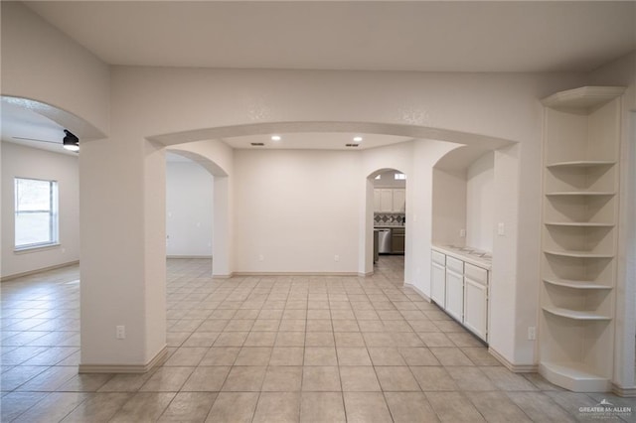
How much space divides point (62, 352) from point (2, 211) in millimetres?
4771

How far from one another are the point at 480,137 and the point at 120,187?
3.56m

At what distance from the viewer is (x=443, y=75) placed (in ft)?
9.17

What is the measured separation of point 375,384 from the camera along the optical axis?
8.48ft

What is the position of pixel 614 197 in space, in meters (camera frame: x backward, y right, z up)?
(-2.51, 2.62, 0.13)

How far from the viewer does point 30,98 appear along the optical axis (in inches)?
76.4

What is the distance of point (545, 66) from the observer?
2.66 metres

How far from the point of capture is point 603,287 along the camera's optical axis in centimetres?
252

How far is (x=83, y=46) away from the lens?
2.39 metres

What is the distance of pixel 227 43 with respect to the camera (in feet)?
7.59

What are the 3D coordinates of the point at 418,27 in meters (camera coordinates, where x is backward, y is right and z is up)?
(-2.07, 0.74, 1.34)

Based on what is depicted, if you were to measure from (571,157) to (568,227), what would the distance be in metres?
0.69

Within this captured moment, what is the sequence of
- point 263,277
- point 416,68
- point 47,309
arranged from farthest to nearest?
point 263,277 > point 47,309 > point 416,68

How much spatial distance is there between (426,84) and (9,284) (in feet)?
27.0

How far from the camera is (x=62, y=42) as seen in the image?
2195 millimetres

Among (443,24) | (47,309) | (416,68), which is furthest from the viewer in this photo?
(47,309)

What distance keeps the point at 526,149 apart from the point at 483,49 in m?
1.10

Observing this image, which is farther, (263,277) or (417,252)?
(263,277)

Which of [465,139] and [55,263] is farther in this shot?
[55,263]

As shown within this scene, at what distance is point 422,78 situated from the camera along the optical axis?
9.15 ft

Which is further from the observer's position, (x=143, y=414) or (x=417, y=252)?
(x=417, y=252)

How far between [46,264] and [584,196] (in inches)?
395

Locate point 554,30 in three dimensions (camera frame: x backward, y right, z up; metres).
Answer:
(-2.10, 1.74, 1.34)
